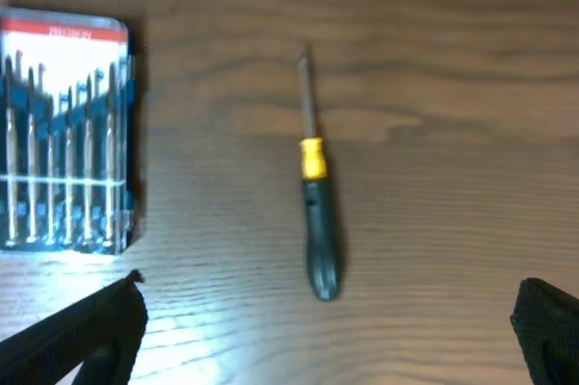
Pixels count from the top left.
In this image, is the screwdriver seen at (322, 249) less than 7 centimetres from the tips of the fingers? Answer in JSON. Answer: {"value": false}
